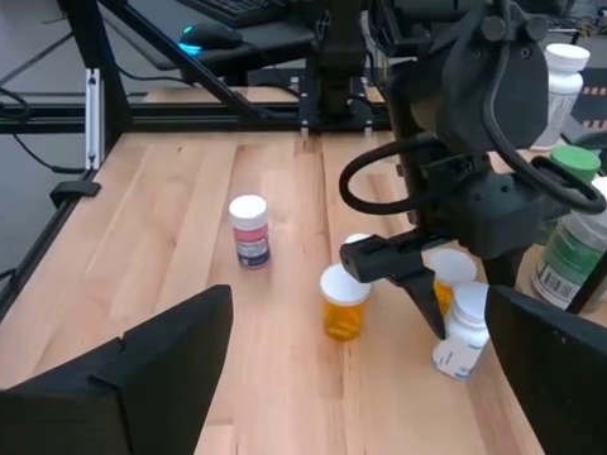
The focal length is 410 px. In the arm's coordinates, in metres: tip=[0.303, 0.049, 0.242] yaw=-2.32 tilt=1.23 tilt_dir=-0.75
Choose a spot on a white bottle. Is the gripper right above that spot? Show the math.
White bottle: at (463, 331)
Spot straight below the gripper: below the image
Error right in the image ≈ 0.104 m
Error up in the image ≈ 0.132 m
Image right, in the arm's axes = (cos(yaw), sin(yaw)) = (cos(-2.32), sin(-2.32)) = (-0.681, -0.732)
Image up, in the arm's axes = (-sin(yaw), cos(yaw)) = (0.732, -0.681)
Move = error right × image right + error up × image up = 0.104 × (-0.681, -0.732) + 0.132 × (0.732, -0.681) = (0.026, -0.166) m
Goal = tip + move = (0.303, 0.049) + (0.026, -0.166) = (0.329, -0.117) m
Length of the move = √(0.026² + (-0.166)²) = 0.168 m
Lined up (within 0.02 m)? 0.168 ≥ 0.02, so no
